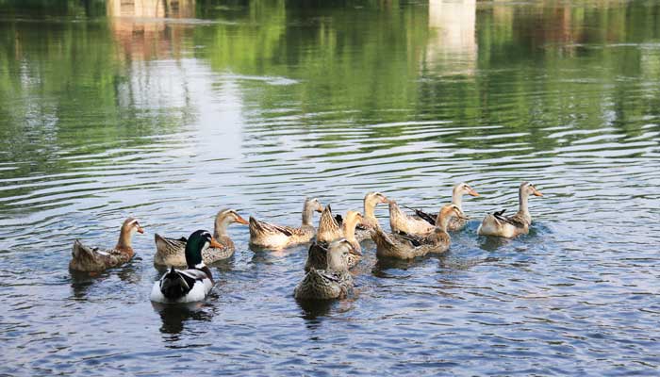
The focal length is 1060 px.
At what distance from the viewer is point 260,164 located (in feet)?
84.8

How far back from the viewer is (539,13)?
7419 cm

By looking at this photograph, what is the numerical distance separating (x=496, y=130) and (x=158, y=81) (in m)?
16.4

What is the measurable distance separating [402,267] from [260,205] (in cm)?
501

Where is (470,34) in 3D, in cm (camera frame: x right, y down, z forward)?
(796, -877, 6028)

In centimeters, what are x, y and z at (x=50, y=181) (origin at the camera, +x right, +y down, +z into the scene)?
(-642, -16, 2433)

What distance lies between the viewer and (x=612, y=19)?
69.3 m

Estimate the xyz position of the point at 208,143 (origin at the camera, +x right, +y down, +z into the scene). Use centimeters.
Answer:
(-331, -123, 2900)

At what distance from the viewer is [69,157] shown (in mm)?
27266

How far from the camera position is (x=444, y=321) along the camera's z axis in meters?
14.3

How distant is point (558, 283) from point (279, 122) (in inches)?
684

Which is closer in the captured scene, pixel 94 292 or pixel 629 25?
pixel 94 292

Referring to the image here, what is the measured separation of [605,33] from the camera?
197 ft

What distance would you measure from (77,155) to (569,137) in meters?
13.2

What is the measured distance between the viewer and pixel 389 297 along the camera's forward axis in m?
15.6

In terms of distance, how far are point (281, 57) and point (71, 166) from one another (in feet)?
81.3

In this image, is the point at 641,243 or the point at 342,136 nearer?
the point at 641,243

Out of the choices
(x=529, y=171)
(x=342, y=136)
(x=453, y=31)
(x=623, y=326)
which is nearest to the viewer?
(x=623, y=326)

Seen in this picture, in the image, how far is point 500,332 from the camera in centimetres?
1390

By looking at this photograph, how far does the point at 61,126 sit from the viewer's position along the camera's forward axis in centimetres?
3222

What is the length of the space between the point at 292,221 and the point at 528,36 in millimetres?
40930

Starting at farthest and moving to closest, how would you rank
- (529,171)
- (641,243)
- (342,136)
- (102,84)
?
(102,84) > (342,136) > (529,171) > (641,243)

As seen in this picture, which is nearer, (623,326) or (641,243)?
(623,326)
